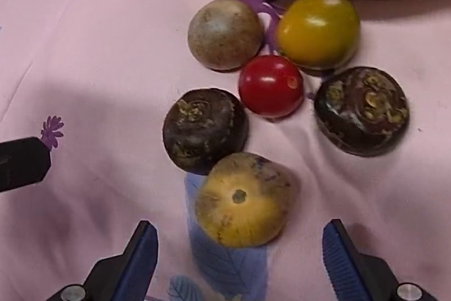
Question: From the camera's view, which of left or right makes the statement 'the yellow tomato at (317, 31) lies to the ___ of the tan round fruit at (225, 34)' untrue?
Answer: Left.

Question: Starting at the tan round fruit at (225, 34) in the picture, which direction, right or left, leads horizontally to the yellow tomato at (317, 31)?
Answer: Right.

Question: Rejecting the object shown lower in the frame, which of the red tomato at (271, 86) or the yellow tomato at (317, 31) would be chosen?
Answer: The yellow tomato.

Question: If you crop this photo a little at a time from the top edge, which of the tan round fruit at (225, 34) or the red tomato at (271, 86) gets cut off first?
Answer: The tan round fruit.

